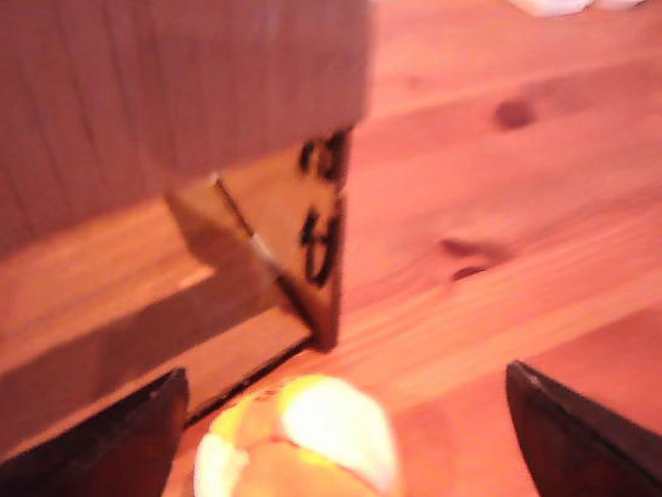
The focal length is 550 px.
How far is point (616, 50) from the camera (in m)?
0.437
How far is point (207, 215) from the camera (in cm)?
21.9
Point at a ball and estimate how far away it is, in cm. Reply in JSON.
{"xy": [299, 469], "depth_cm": 14.0}
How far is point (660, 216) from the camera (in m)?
0.289
